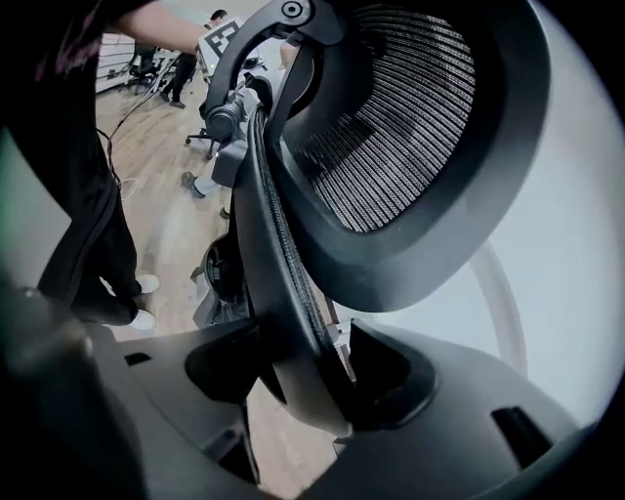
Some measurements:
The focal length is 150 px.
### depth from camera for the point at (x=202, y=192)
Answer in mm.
About 1086 millimeters.

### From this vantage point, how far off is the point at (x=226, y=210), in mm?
I'd estimate 1251 millimeters.

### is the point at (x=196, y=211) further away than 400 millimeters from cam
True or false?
true

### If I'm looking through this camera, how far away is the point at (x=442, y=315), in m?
It's 0.847 meters away.

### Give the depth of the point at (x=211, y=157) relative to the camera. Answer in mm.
Around 1408 millimeters.

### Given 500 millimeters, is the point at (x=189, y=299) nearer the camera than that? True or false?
false

